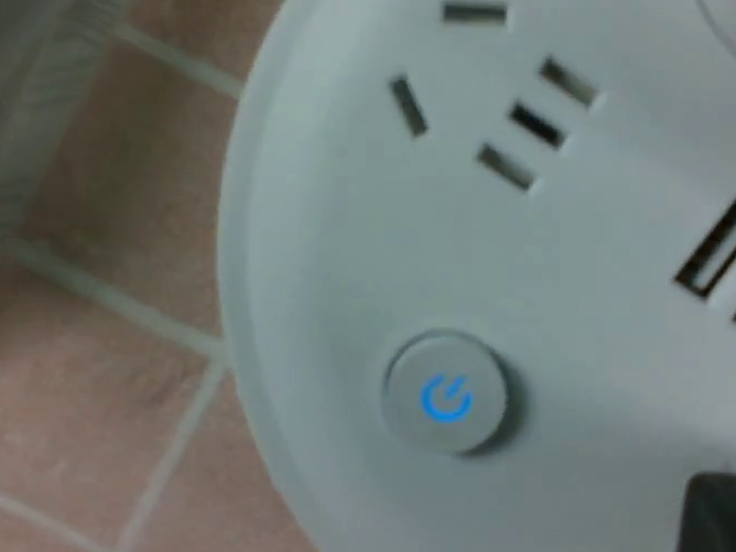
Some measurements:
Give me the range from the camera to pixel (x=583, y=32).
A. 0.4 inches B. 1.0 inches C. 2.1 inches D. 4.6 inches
D

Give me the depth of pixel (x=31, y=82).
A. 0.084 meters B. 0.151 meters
B

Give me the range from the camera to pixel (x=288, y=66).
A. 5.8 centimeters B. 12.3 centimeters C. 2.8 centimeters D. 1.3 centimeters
B

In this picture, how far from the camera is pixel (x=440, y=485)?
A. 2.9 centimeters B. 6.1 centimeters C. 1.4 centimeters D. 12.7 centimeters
D

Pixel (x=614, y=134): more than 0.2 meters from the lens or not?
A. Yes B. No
B

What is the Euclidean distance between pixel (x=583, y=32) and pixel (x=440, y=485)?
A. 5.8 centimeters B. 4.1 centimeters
A

